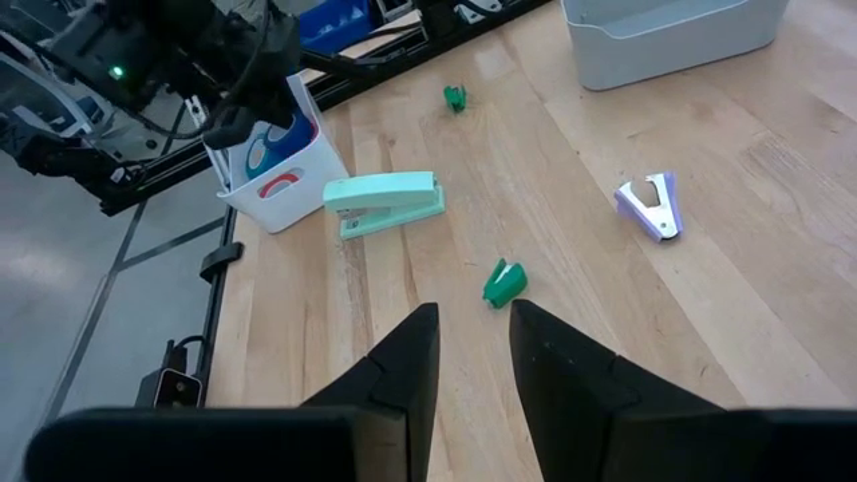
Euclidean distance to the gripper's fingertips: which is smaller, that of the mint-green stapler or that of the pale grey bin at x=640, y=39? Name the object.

mint-green stapler

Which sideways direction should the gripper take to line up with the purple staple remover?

right

